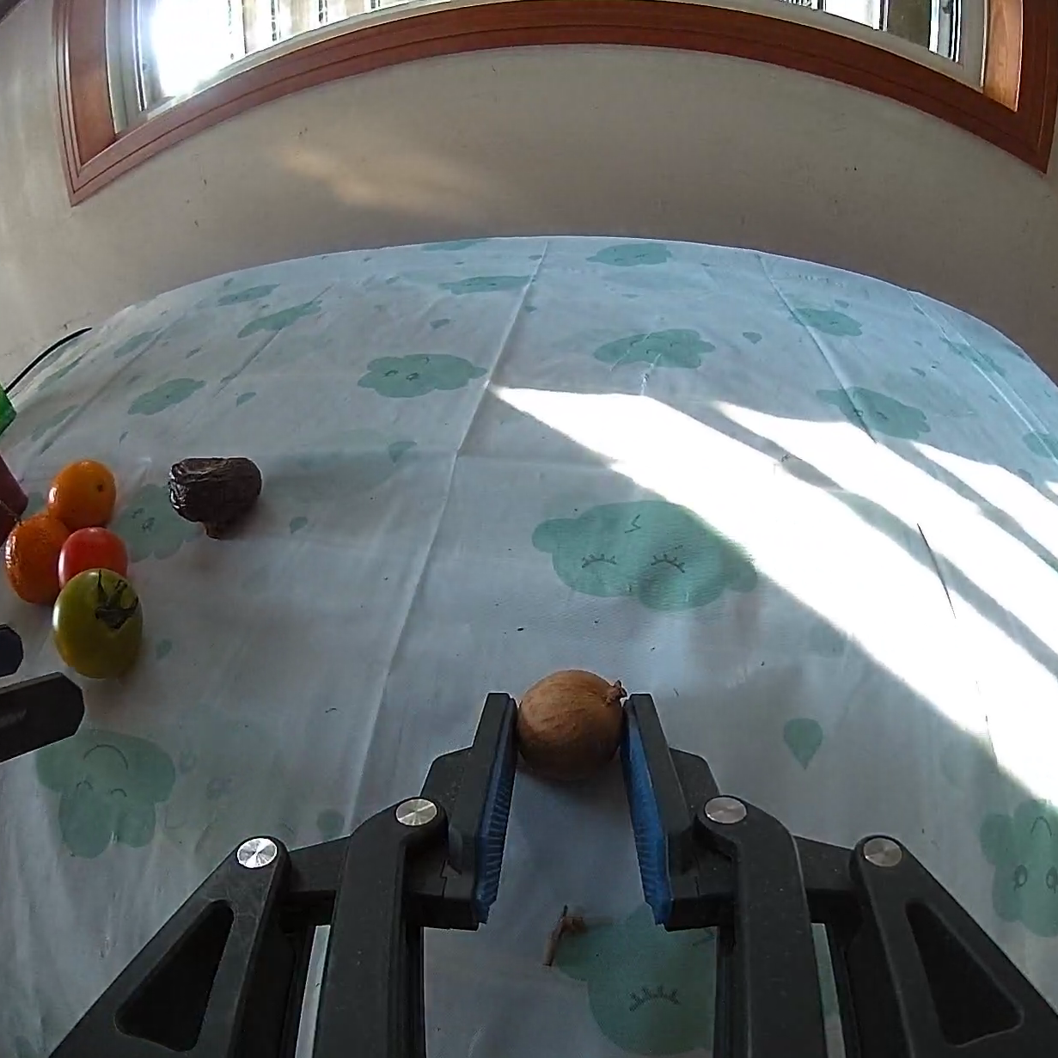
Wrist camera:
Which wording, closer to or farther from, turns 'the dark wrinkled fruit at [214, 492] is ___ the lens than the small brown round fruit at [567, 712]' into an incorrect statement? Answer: closer to
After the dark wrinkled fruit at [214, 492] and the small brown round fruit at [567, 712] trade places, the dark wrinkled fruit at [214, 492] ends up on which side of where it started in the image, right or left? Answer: right
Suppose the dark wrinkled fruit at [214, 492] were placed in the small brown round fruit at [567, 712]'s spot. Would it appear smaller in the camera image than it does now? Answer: no
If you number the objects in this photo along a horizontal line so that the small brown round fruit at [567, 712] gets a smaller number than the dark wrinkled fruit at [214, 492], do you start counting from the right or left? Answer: right
